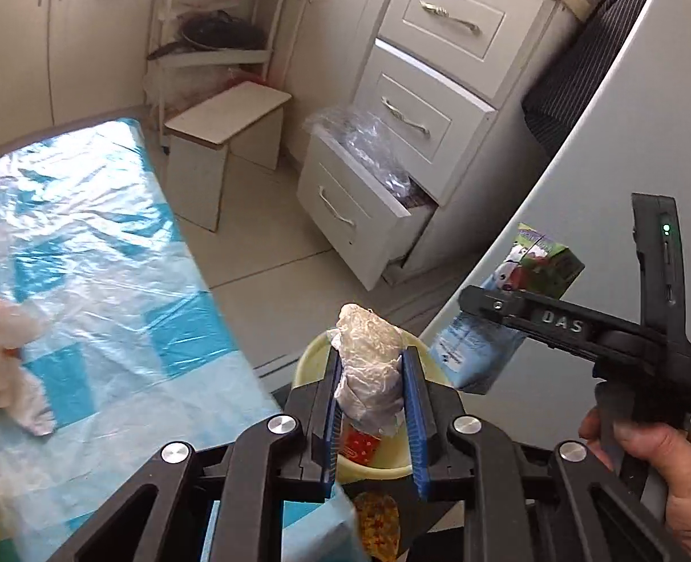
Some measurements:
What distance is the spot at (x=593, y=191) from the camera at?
0.304 m

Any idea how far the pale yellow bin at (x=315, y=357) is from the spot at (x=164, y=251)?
0.267 m

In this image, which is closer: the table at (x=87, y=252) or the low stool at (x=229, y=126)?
the table

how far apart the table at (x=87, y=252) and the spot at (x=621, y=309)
0.546 m

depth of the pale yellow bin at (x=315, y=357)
0.472 m

